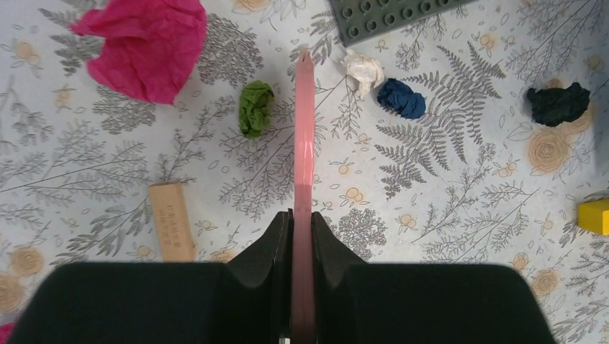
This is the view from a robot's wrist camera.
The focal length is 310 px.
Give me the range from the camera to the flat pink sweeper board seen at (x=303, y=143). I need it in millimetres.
~126 mm
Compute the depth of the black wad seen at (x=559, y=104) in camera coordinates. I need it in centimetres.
~27.2 cm
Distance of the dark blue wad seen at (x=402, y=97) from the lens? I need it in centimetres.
~25.0 cm
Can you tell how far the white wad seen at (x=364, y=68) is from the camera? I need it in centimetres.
~25.5 cm
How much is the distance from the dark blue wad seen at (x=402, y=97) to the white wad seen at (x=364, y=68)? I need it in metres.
~0.040 m
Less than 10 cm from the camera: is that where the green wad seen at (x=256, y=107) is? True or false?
false
